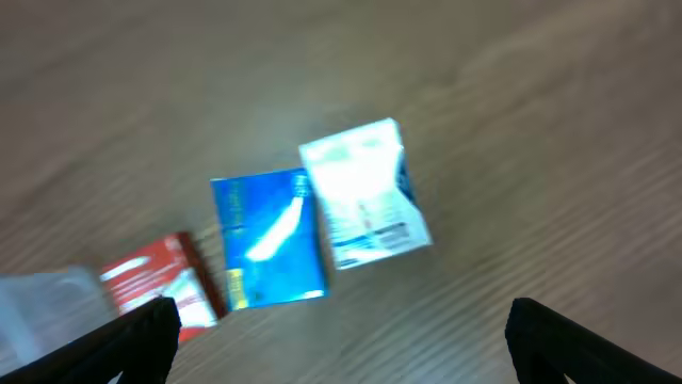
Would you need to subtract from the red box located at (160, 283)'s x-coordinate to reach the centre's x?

No

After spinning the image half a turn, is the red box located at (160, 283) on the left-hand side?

No

